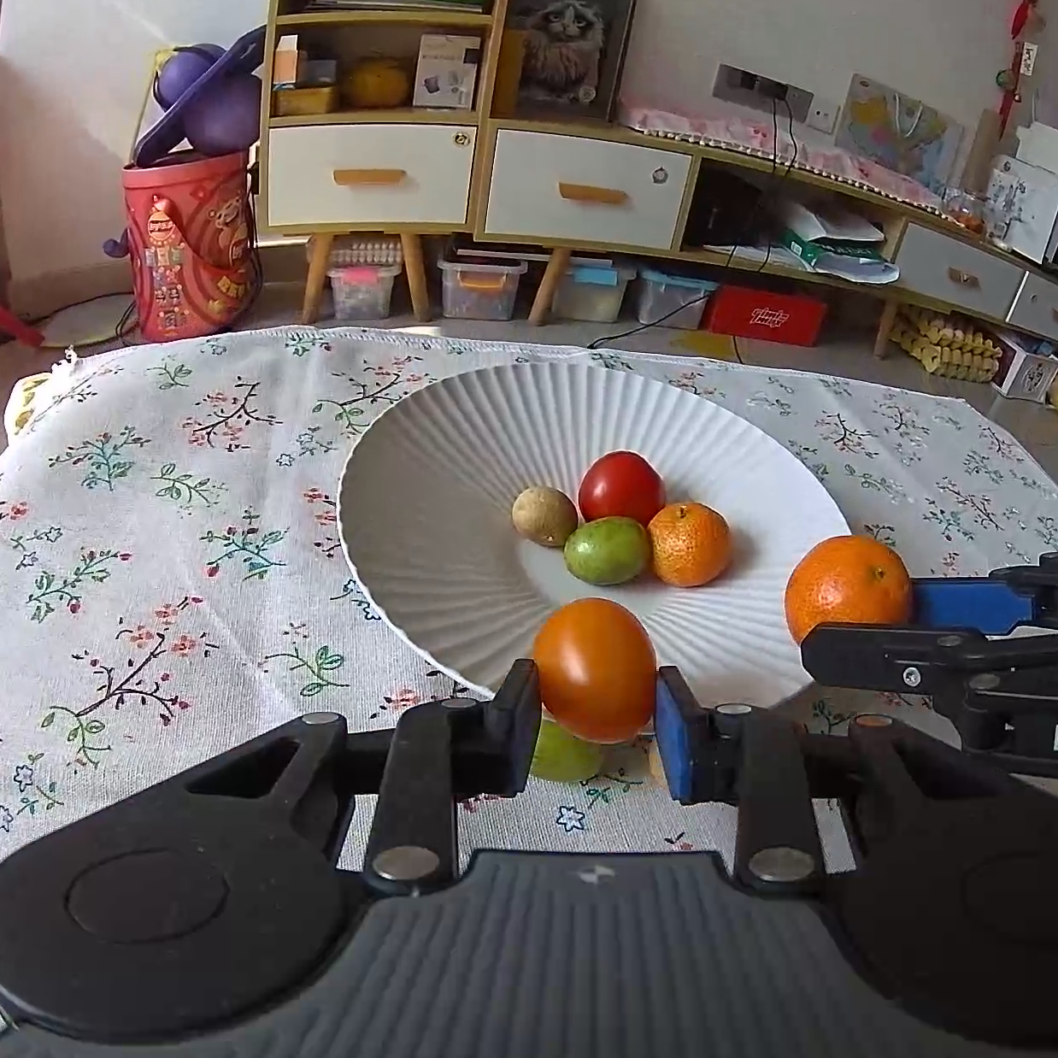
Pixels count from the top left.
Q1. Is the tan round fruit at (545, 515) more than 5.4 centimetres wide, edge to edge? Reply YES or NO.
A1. NO

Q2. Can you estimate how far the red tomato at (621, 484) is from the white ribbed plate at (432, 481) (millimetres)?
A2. It comes to 78 millimetres.

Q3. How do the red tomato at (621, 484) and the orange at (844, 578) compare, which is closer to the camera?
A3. The orange is closer.

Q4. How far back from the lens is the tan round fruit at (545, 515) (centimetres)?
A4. The tan round fruit at (545, 515) sits about 26 centimetres away.

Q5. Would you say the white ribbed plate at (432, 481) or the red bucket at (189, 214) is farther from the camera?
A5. The red bucket.

